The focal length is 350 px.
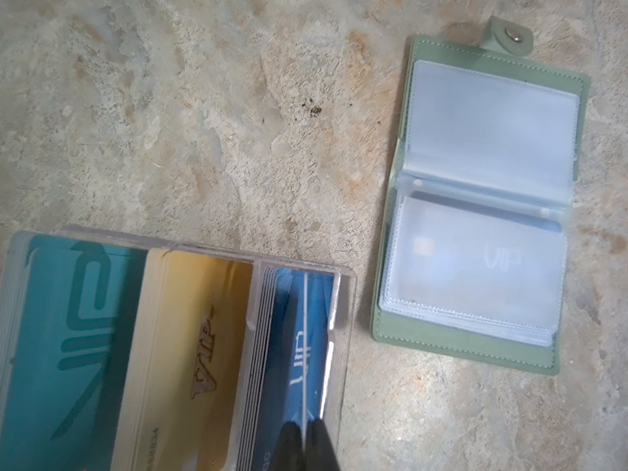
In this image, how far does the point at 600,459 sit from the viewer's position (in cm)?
19.6

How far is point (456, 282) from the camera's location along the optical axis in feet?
0.601

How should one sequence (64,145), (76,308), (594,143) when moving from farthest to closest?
1. (594,143)
2. (64,145)
3. (76,308)

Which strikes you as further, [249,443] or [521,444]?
[521,444]

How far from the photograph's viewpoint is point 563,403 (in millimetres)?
196

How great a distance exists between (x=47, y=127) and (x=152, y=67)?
0.199ft

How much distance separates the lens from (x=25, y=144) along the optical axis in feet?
0.573

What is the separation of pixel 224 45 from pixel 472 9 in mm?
146

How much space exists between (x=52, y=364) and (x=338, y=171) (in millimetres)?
145

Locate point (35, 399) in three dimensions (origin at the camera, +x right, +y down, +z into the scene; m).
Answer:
(-0.083, 0.045, 0.101)

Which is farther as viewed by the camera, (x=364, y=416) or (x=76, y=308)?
(x=364, y=416)

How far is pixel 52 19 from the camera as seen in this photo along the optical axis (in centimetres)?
18.1

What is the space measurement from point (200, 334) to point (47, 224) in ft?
0.357

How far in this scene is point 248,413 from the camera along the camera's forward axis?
12.8cm

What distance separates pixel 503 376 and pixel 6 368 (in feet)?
0.709

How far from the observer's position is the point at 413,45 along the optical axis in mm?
198

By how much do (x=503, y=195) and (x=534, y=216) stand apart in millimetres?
20

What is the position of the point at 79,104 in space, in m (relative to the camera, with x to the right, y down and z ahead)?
(-0.123, -0.064, 0.179)

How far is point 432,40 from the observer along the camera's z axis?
19.9 cm

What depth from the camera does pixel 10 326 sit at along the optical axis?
0.095m

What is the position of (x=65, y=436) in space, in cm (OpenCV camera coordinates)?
(-8.1, 6.1, 11.0)

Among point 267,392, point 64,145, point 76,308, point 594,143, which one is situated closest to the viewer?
point 76,308

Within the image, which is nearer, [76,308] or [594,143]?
[76,308]
